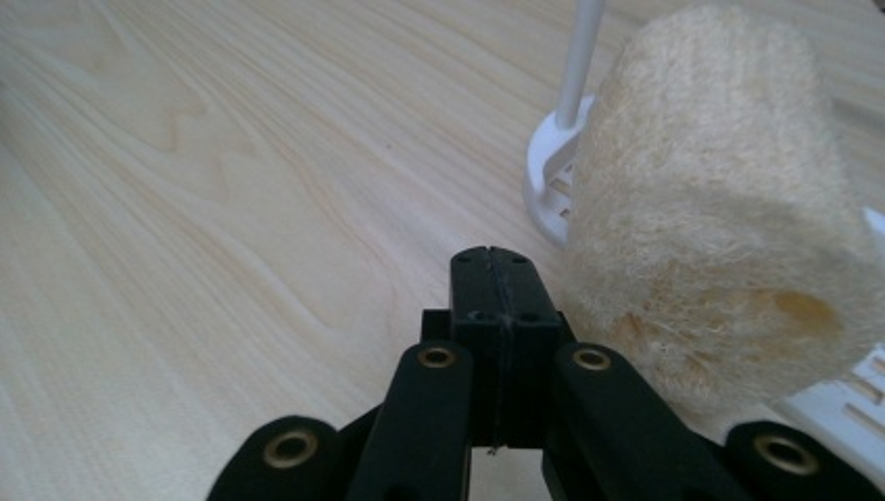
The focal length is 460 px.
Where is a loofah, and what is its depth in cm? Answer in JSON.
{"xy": [668, 291], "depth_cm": 10.2}
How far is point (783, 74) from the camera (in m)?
0.104
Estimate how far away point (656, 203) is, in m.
0.097
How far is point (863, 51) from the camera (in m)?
0.193
